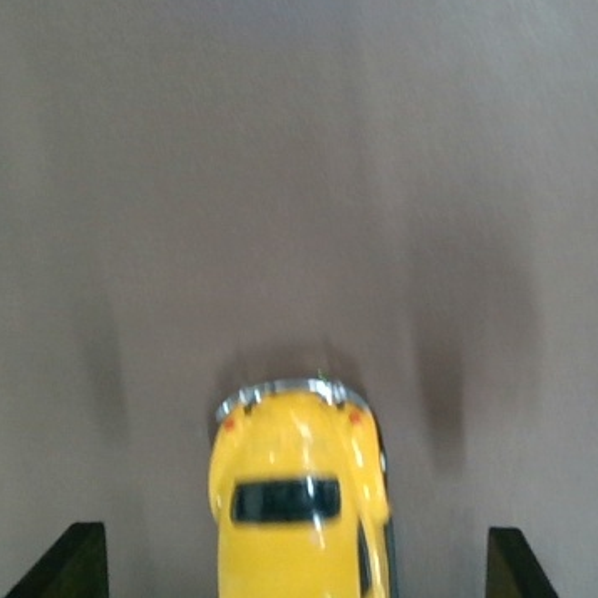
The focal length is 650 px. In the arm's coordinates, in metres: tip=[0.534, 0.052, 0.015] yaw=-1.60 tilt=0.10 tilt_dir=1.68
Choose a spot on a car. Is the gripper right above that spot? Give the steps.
Car: pixel (304, 570)
Where the gripper would land: (303, 541)
Error right in the picture ≈ 0.003 m
Error up in the picture ≈ 0.002 m
Picture right, in the arm's axes = (cos(yaw), sin(yaw)) = (cos(-1.60), sin(-1.60)) = (-0.029, -1.000)
Picture up, in the arm's axes = (-sin(yaw), cos(yaw)) = (1.000, -0.029)
Move = error right · picture right + error up · picture up = 0.003 · (-0.029, -1.000) + 0.002 · (1.000, -0.029) = (0.002, -0.003) m
New position = tip + move = (0.534, 0.052) + (0.002, -0.003) = (0.536, 0.049) m
Length of the move = √(0.002² + (-0.003)²) = 0.004 m
Lined up (within 0.02 m)? 0.004 < 0.02, so yes
